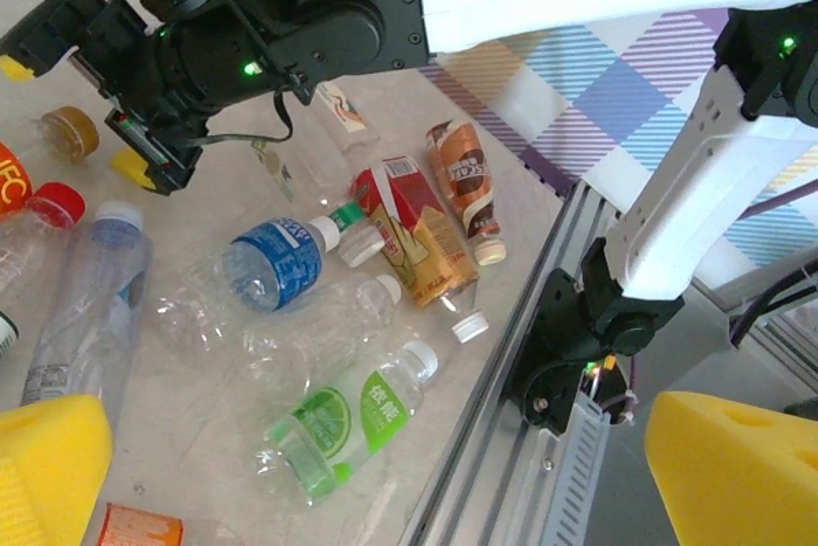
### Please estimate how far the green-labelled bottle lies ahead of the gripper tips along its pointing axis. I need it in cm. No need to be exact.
20

